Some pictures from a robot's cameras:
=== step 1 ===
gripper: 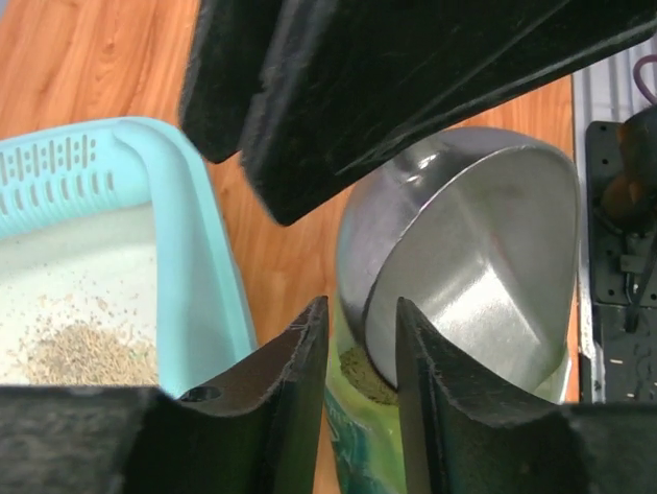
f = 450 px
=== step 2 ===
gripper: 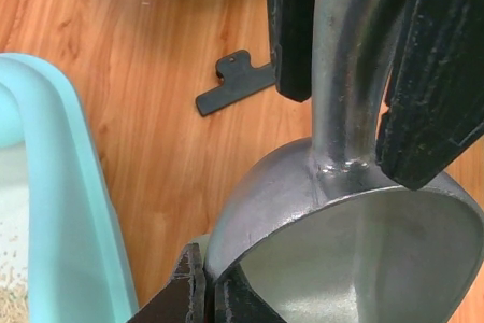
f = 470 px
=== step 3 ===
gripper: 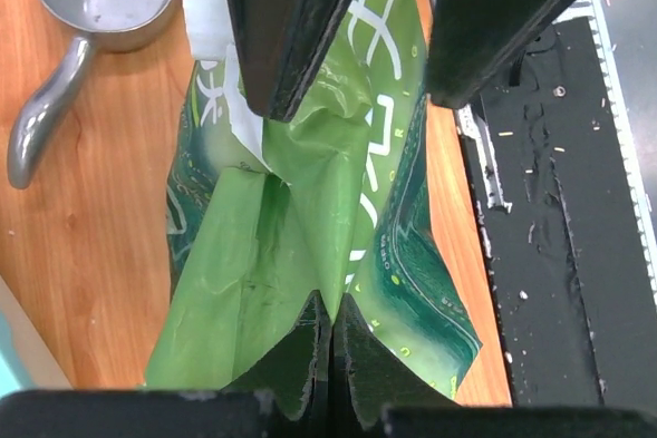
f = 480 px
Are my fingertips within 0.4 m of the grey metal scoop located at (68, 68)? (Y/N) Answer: Y
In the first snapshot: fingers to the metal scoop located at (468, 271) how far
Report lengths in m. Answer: 0.047
